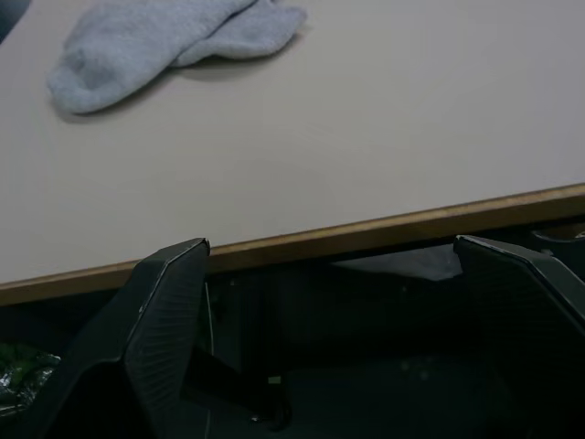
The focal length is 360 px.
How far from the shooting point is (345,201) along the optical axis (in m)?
0.155

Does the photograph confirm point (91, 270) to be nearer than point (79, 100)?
Yes

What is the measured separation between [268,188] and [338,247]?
0.141 ft

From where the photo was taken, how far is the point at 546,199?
0.134m

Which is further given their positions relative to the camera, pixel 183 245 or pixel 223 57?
pixel 223 57

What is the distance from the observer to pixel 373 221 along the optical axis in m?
0.147

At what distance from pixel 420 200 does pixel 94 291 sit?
0.161m

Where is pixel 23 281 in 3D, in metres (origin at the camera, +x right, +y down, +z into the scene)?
(-0.133, 0.031, 0.176)

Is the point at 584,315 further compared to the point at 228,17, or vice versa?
the point at 228,17

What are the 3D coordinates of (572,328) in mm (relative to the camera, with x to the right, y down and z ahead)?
(48, 19, 61)

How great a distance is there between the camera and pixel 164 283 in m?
0.072

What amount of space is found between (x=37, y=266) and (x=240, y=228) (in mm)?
109

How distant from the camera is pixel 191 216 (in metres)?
0.171

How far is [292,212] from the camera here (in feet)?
0.517

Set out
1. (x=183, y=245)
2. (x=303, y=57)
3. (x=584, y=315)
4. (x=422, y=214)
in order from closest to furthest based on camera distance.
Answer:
(x=584, y=315) → (x=183, y=245) → (x=422, y=214) → (x=303, y=57)

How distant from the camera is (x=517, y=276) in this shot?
0.241 feet

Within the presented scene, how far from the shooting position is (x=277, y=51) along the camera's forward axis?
0.763 feet

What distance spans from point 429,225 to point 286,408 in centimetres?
76.6

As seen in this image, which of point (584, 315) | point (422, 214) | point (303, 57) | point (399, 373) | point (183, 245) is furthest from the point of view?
point (399, 373)

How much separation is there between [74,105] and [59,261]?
0.116 meters

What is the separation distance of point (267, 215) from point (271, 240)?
1.2 cm

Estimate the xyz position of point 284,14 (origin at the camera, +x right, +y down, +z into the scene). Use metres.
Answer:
(-0.005, -0.138, 0.241)

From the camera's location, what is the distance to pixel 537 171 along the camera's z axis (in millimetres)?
144
